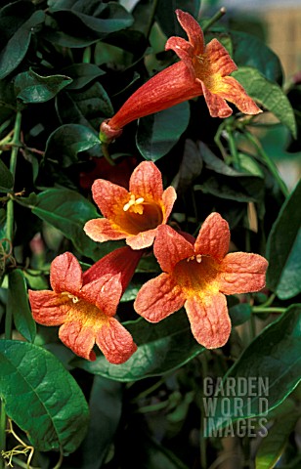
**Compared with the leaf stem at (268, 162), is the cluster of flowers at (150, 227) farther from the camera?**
no

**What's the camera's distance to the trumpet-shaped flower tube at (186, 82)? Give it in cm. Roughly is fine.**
37 cm

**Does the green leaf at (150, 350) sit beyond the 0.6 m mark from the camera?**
no

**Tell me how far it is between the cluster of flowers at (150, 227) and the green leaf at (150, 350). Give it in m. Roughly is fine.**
0.05 m

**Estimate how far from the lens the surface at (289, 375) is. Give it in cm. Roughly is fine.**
39 cm

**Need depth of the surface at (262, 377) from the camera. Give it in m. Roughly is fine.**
0.40 m

